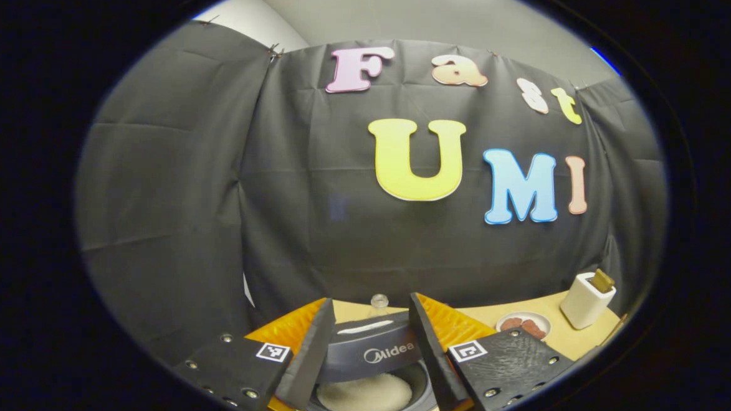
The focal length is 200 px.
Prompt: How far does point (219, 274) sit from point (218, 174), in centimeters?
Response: Just about 42.4 centimeters.

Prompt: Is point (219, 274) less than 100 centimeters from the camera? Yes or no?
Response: yes

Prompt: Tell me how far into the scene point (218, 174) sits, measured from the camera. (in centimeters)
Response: I'd estimate 58.9 centimeters.

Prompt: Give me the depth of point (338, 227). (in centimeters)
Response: Roughly 68.3 centimeters from the viewpoint.

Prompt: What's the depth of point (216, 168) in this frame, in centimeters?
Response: I'd say 57.9 centimeters.

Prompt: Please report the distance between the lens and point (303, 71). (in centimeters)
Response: Maybe 68.8 centimeters.

